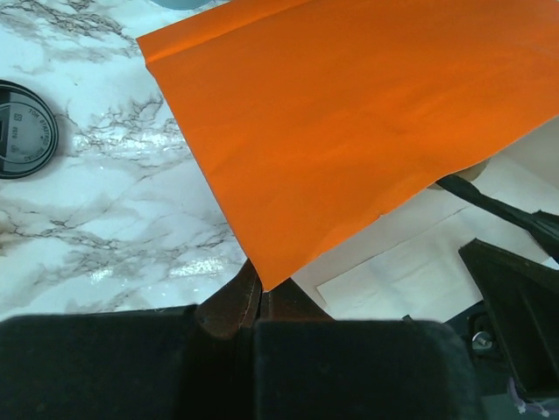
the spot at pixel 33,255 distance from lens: 14.0 inches
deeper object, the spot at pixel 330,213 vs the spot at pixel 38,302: The spot at pixel 38,302
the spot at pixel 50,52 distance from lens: 13.4 inches
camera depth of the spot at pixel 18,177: 13.2 inches
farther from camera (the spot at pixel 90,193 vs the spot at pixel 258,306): The spot at pixel 90,193
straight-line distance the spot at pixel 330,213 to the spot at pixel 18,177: 13.5 inches
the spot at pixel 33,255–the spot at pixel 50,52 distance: 8.1 inches
